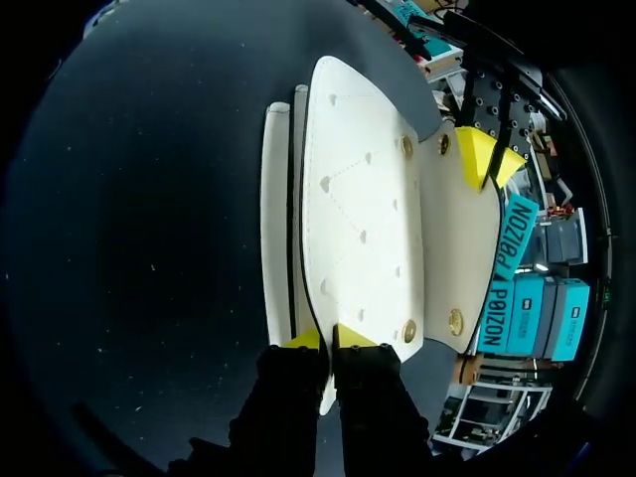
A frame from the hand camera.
1. Which is further into the scene, the spot at pixel (x=428, y=347) or the spot at pixel (x=280, y=333)?
The spot at pixel (x=428, y=347).
2. Which one is less deep in the scene, the spot at pixel (x=429, y=248) or the spot at pixel (x=455, y=192)?
The spot at pixel (x=455, y=192).
3. Camera-to-spot at pixel (x=250, y=336) range? Use m.
Roughly 0.11 meters.
4. Could you estimate how far the spot at pixel (x=339, y=230) is from the camera? Use m.
Roughly 0.11 meters.
5. Looking at this photo, what's the depth of the spot at pixel (x=167, y=329)? Use m.
Roughly 0.08 meters.
6. Can you measure the spot at pixel (x=250, y=336) to the spot at pixel (x=429, y=248)? Use m.
Roughly 0.15 meters.
